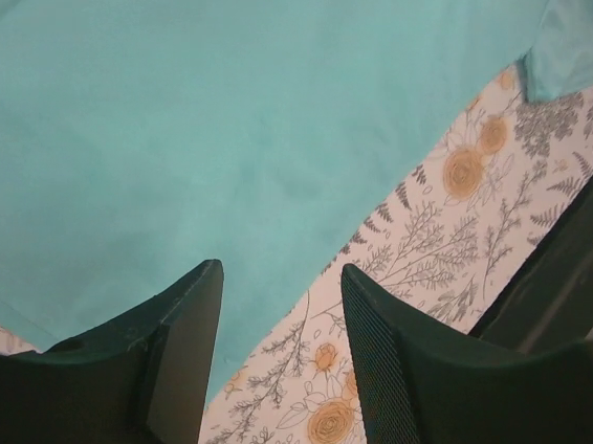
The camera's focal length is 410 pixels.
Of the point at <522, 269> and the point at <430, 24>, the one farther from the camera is the point at <522, 269>.
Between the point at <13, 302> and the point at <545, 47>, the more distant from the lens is the point at <545, 47>.
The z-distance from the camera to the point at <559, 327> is 0.407 m.
